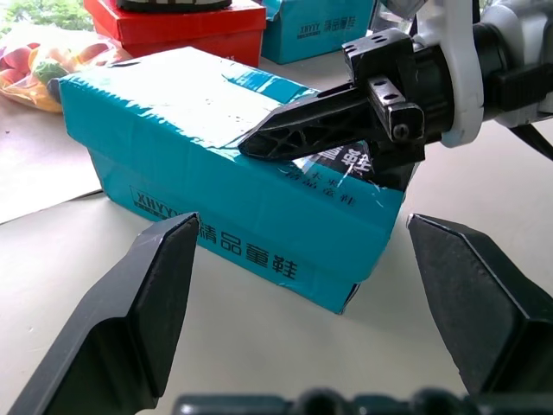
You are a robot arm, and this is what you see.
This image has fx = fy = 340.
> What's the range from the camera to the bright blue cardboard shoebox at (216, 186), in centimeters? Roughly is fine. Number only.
20
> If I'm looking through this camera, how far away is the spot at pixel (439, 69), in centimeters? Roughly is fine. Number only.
15
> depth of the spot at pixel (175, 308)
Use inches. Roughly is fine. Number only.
3
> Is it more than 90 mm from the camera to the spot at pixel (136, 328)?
no
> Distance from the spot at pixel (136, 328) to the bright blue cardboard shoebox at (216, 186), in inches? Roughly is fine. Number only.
6
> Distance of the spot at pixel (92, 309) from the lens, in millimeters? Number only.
61
